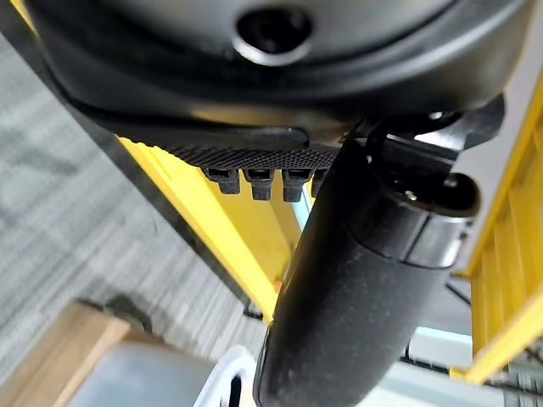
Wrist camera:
(1) Give me the range from the camera to pixel <197, 292>. Use inches.
Solution: 39.9 inches.
(2) what depth is pixel <410, 263> at
Use inches.
Solution: 2.4 inches.
(3) In this image, is pixel <229, 323> over 20 inches away from the camera? Answer yes or no.
Solution: Yes.
